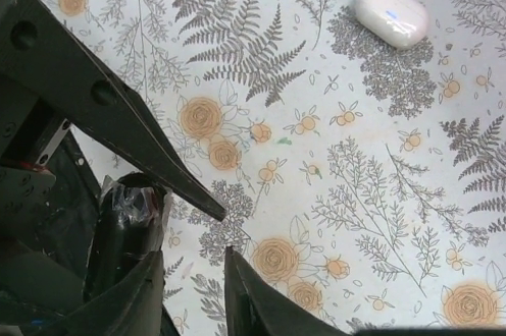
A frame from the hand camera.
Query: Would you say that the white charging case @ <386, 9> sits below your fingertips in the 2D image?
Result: no
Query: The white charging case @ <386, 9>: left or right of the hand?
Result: right
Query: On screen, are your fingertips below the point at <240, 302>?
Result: no
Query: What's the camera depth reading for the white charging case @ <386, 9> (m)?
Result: 0.341
